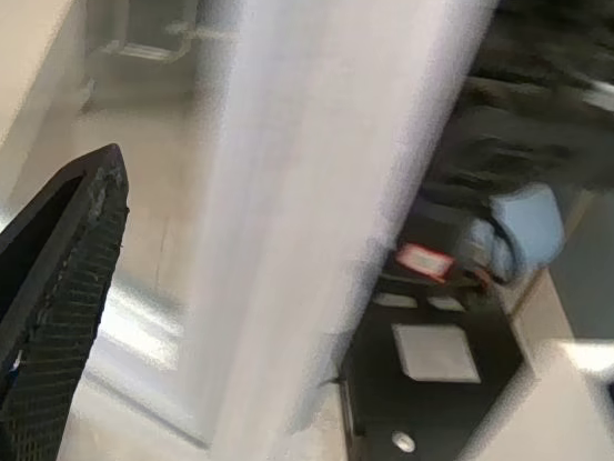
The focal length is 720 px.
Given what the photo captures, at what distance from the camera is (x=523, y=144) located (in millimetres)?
500

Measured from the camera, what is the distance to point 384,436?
0.493 metres

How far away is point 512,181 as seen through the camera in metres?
0.518

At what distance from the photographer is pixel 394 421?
503 millimetres

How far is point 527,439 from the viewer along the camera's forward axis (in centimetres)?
28.9

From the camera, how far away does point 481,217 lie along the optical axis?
54.9 centimetres

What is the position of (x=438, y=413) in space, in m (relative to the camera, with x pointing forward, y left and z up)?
(0.513, -0.092, -0.129)

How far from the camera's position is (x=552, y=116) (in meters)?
0.485

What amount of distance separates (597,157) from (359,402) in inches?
9.65

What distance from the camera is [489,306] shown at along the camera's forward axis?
591mm

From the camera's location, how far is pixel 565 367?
0.265 metres

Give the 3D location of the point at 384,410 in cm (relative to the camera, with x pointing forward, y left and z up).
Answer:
(50.7, -5.4, -12.5)

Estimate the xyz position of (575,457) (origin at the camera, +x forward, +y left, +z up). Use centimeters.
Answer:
(25.6, -9.5, -8.0)
